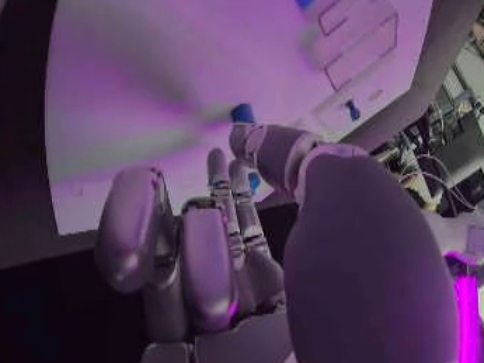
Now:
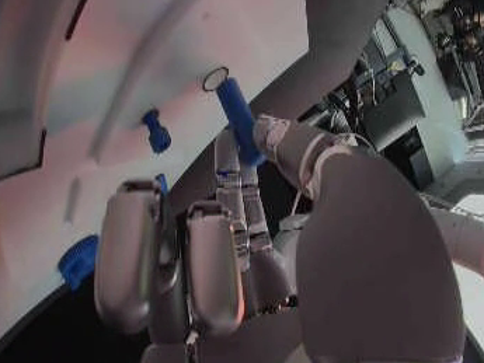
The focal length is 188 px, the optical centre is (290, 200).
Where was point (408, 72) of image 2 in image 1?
[475, 113]
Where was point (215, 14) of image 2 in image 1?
[388, 65]
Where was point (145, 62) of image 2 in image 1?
[364, 75]
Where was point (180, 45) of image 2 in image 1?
[374, 74]
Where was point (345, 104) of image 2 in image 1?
[419, 139]
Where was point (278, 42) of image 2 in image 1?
[399, 82]
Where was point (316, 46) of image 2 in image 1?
[412, 87]
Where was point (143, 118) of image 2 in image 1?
[346, 102]
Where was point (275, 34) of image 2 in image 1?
[400, 78]
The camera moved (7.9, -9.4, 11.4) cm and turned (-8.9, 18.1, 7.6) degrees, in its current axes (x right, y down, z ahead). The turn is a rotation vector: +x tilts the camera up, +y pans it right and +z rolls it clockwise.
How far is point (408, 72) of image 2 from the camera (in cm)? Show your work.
In image 1: (475, 113)
Lens distortion: too large to triangulate
Depth ≈ 113.4 cm
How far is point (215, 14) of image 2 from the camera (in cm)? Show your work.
In image 1: (388, 65)
Lens distortion: too large to triangulate
Depth ≈ 7.8 cm
